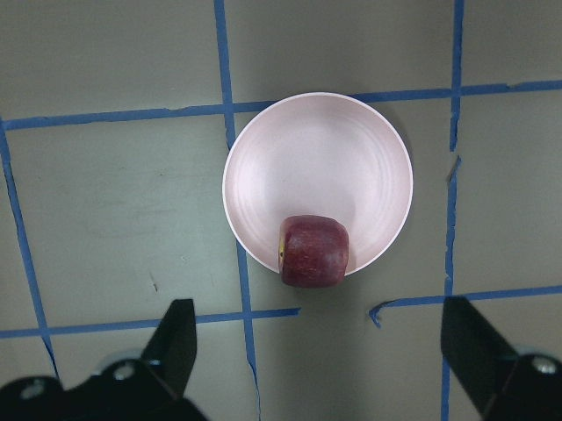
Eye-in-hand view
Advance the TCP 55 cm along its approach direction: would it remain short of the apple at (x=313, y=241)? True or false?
false
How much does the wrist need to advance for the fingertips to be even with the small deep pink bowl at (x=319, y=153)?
roughly 29.8 cm
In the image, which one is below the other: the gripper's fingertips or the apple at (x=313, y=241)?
the gripper's fingertips
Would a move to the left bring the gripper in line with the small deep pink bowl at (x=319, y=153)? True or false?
false
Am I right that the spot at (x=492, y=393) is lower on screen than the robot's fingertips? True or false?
true
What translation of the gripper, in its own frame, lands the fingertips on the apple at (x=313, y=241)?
0.7 cm to the right, then 3.9 cm down, then 22.4 cm forward
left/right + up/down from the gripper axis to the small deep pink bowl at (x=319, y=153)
1.5 cm to the right, then 3.8 cm up
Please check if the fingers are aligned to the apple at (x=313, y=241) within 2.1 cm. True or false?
false
